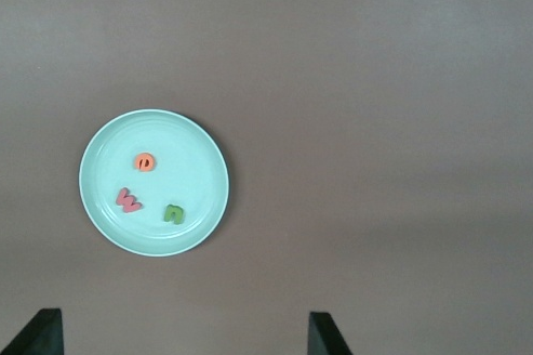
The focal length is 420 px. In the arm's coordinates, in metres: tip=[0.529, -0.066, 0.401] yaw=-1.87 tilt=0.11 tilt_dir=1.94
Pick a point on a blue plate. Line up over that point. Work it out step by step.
Blue plate: at (182, 194)
Where the gripper would land: (230, 159)
Offset right in the picture ≈ -0.066 m
Offset up in the picture ≈ -0.048 m
Picture right, in the arm's axes = (cos(yaw), sin(yaw)) = (cos(-1.87), sin(-1.87)) = (-0.295, -0.956)
Picture up, in the arm's axes = (-sin(yaw), cos(yaw)) = (0.956, -0.295)
Move = offset right · picture right + offset up · picture up = -0.066 · (-0.295, -0.956) + (-0.048) · (0.956, -0.295) = (-0.026, 0.077) m
New position = tip + move = (0.529, -0.066) + (-0.026, 0.077) = (0.503, 0.011) m
Distance to move = √((-0.026)² + 0.077²) = 0.081 m
Lined up to begin with (within 0.02 m)? 0.081 ≥ 0.02, so no
